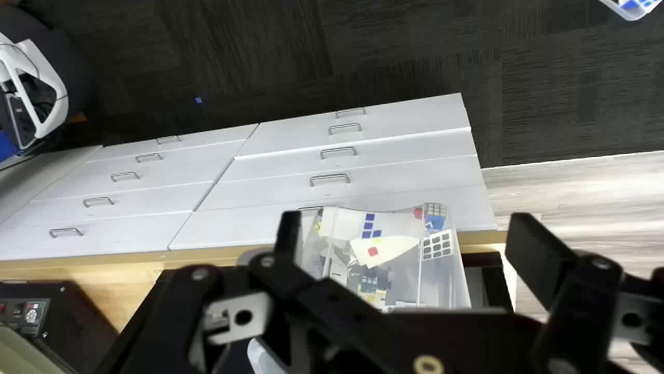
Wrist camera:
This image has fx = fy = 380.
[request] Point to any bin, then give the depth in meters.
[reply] [439, 280], 0.594 m
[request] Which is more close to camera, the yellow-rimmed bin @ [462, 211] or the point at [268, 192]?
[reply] Not in view.
